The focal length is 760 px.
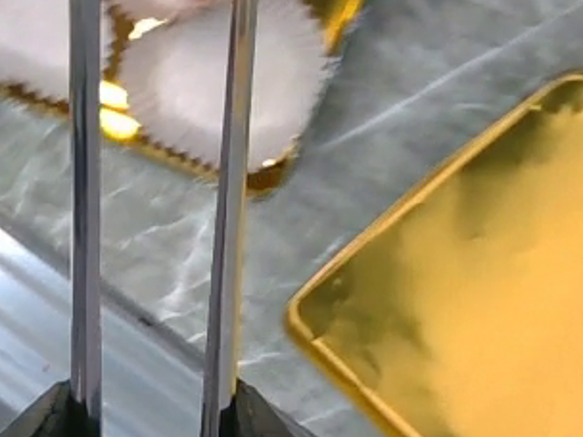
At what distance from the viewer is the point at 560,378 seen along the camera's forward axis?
38.0cm

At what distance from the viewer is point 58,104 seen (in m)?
0.317

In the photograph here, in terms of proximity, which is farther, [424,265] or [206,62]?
[424,265]

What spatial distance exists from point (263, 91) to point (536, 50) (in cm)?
11.3

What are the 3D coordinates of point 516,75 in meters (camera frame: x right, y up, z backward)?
(0.091, 0.058, -0.337)

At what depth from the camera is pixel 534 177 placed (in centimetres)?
34.8

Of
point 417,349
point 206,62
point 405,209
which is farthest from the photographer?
point 417,349

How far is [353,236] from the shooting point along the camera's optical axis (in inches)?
14.27

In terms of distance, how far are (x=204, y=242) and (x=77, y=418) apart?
248 millimetres

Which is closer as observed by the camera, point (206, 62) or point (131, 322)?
point (206, 62)

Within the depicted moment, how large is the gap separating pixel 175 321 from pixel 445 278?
13.4cm

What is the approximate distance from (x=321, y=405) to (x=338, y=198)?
0.113 meters

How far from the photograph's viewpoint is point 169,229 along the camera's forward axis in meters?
0.366

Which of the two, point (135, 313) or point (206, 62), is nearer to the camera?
point (206, 62)

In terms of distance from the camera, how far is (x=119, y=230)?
0.367 m

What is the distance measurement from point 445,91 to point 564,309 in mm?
118

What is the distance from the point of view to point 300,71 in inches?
12.26

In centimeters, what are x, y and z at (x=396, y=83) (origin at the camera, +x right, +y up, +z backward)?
(4.3, 5.7, -34.0)

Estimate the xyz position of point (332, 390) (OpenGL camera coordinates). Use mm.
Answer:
(21, -89, -389)

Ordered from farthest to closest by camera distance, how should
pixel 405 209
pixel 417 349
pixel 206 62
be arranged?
pixel 417 349 → pixel 405 209 → pixel 206 62

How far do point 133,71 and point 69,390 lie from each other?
0.205 meters

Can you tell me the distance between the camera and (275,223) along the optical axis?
1.188 feet

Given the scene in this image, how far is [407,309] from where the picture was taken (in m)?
0.372
